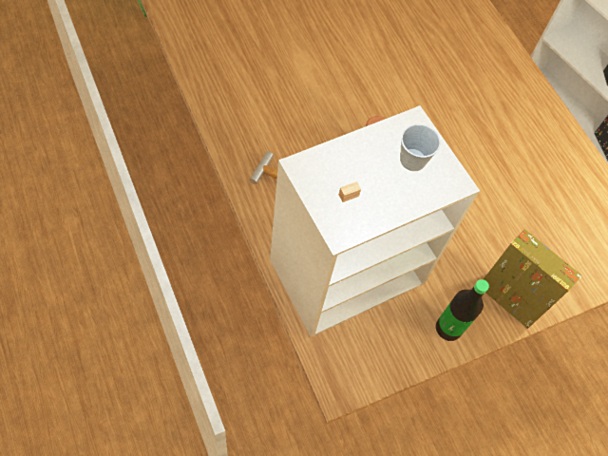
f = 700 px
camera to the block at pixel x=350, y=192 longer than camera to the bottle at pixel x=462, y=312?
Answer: No
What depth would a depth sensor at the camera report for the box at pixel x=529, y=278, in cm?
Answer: 179
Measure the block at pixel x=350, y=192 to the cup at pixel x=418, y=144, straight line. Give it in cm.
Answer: 21
